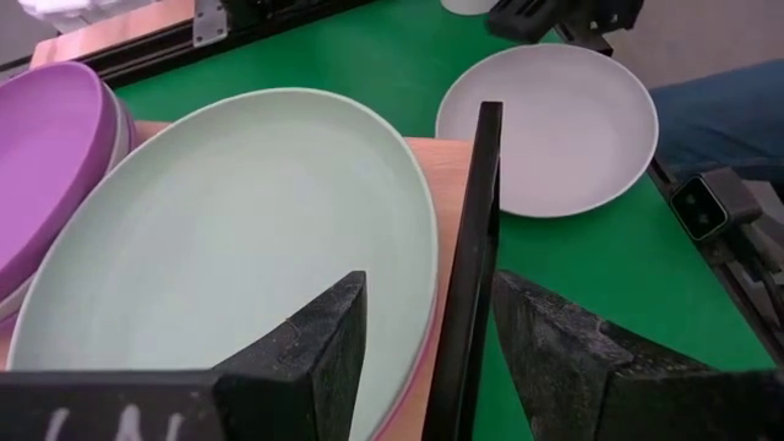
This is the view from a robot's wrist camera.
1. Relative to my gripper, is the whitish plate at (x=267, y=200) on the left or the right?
To center on the whitish plate at (x=267, y=200), the arm must translate left.
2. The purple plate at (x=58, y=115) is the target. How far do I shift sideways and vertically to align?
Getting the TCP in line with the purple plate at (x=58, y=115) takes 252 millimetres left and 32 millimetres up.
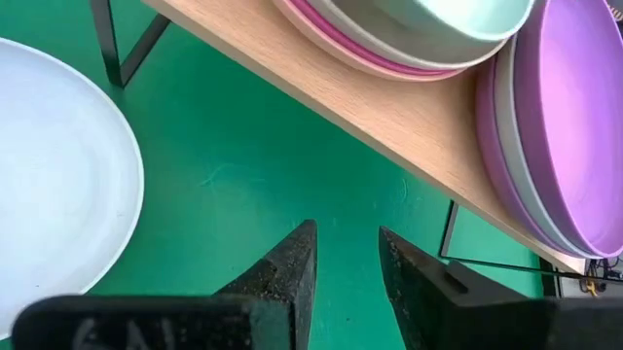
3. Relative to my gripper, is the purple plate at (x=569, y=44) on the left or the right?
To center on the purple plate at (x=569, y=44), the arm must translate right.
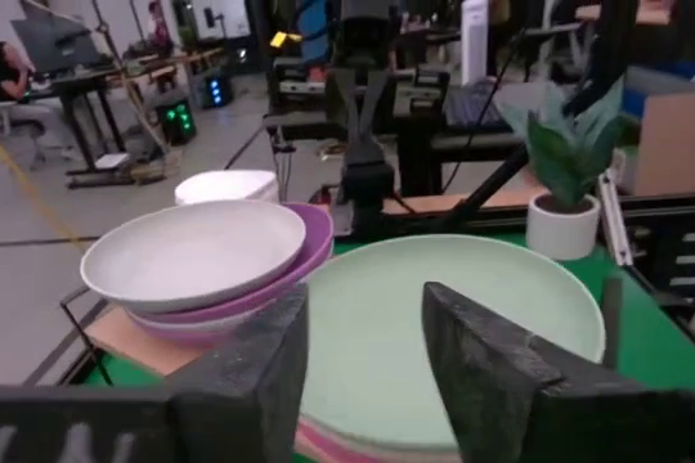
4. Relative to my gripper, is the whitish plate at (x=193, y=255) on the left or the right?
To center on the whitish plate at (x=193, y=255), the arm must translate left.
